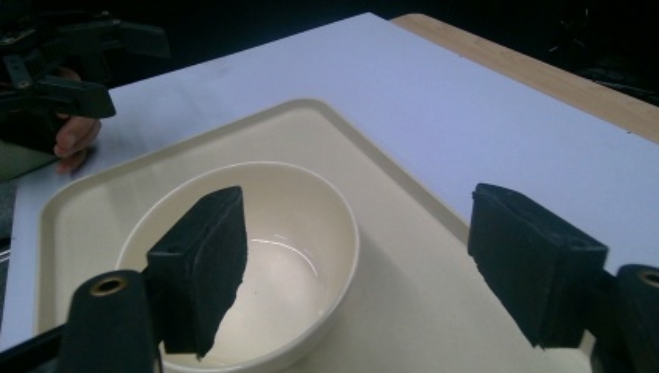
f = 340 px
1. Of pixel 451,75 and pixel 578,122, which sits deeper in the scene?
pixel 451,75
2. Find out if pixel 538,181 is farther than 0.5 metres from the camera
Answer yes or no.
no
3. Which is the far one, pixel 655,162 or pixel 185,269?
pixel 655,162
4. what depth is pixel 154,215 at
[metres] Digits only.
0.190
